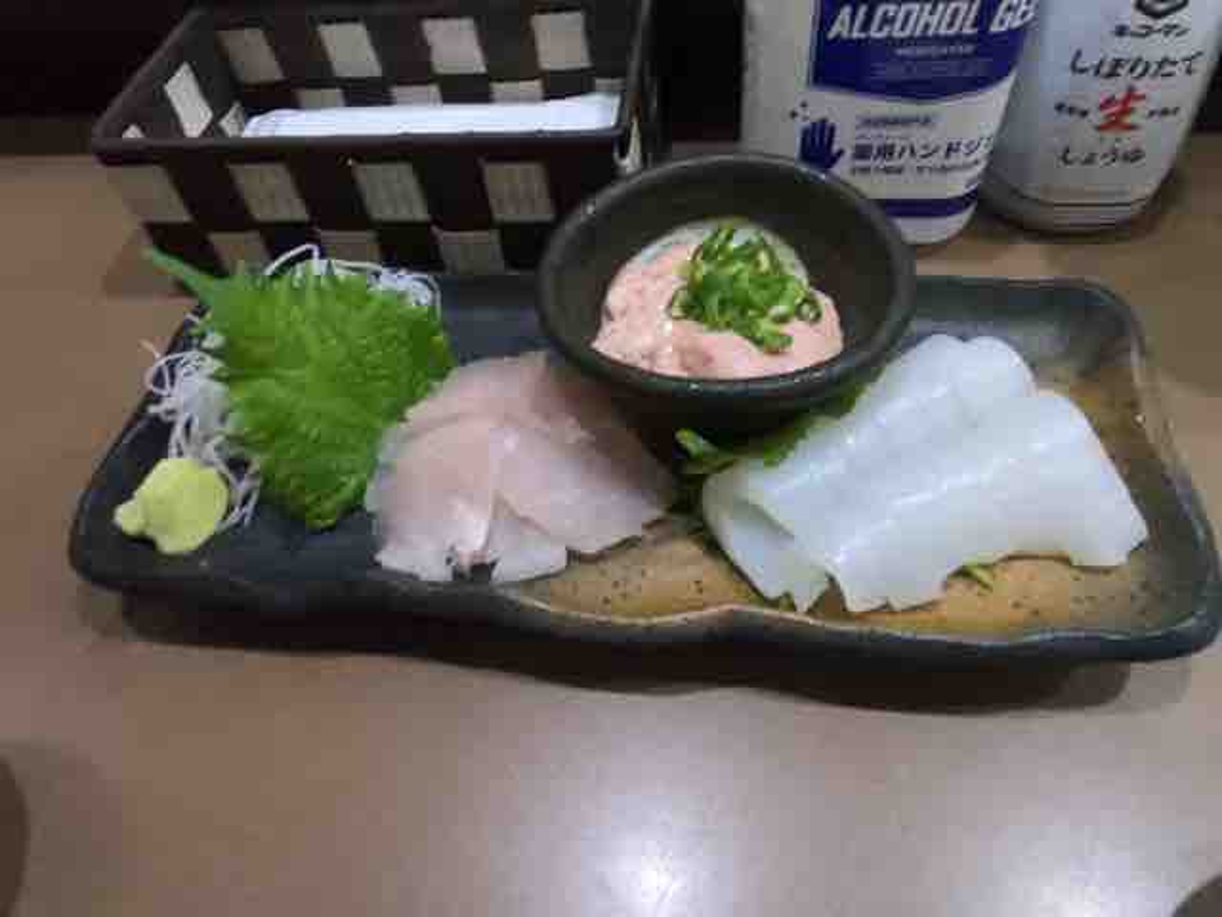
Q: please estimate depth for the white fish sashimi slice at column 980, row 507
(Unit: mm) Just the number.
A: 251
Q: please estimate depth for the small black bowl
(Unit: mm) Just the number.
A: 284
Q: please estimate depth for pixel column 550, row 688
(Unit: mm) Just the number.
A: 261
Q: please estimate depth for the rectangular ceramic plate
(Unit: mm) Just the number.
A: 264
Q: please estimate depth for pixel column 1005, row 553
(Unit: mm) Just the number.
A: 256
